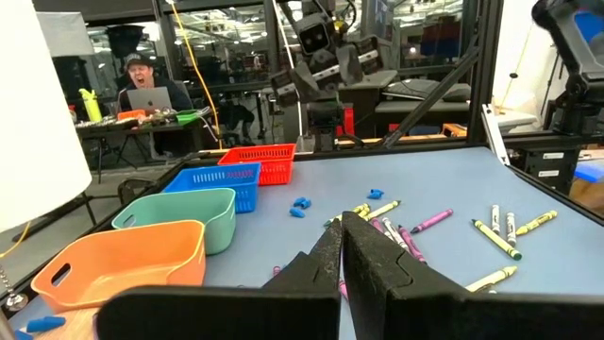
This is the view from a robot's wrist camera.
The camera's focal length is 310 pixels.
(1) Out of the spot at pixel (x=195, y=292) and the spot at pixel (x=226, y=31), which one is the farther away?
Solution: the spot at pixel (x=226, y=31)
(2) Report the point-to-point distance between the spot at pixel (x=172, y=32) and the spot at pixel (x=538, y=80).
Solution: 3.55 m
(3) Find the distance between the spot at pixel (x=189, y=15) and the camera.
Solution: 3.35 m
